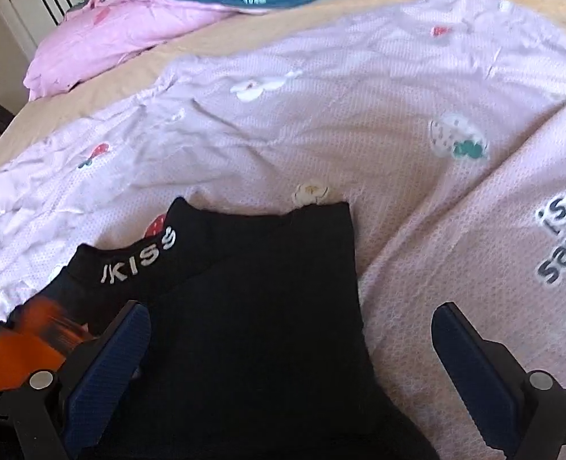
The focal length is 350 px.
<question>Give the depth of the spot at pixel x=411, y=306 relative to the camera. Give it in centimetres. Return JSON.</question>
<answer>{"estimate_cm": 21.2}</answer>
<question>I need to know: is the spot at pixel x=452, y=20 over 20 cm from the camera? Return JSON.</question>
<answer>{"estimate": true}</answer>
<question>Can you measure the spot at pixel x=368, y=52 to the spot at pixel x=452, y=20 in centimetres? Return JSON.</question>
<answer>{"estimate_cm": 18.1}</answer>
